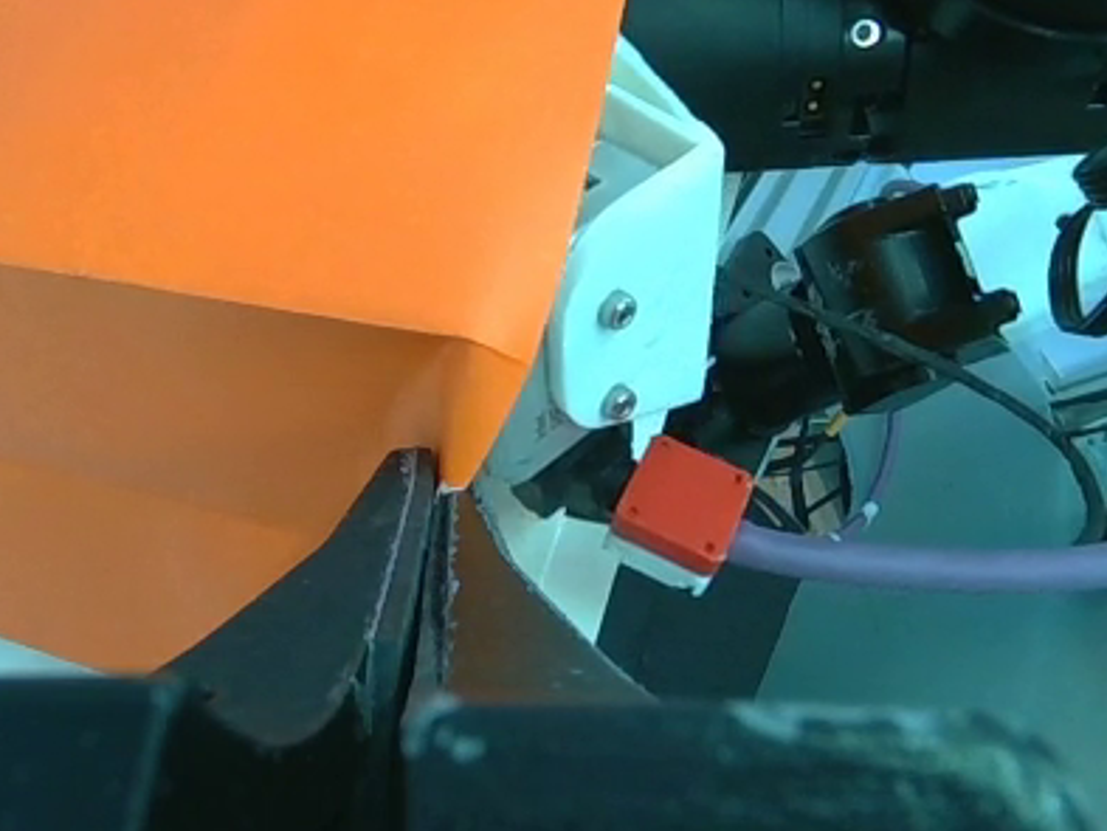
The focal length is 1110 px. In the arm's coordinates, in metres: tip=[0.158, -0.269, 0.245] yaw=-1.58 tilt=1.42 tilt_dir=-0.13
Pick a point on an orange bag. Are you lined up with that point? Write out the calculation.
Orange bag: pixel (97, 52)
Spot straight below the gripper: (433, 486)
Gap right in the picture ≈ -0.052 m
Gap up in the picture ≈ 0.062 m
Picture right, in the arm's axes = (cos(yaw), sin(yaw)) = (cos(-1.58), sin(-1.58)) = (-0.009, -1.000)
Picture up, in the arm's axes = (-sin(yaw), cos(yaw)) = (1.000, -0.009)
Move = gap right · picture right + gap up · picture up = -0.052 · (-0.009, -1.000) + 0.062 · (1.000, -0.009) = (0.062, 0.051) m
Goal = tip + move = (0.158, -0.269) + (0.062, 0.051) = (0.220, -0.218) m
Distance to move = √(0.062² + 0.051²) = 0.080 m
Lined up (within 0.02 m)? 0.080 ≥ 0.02, so no
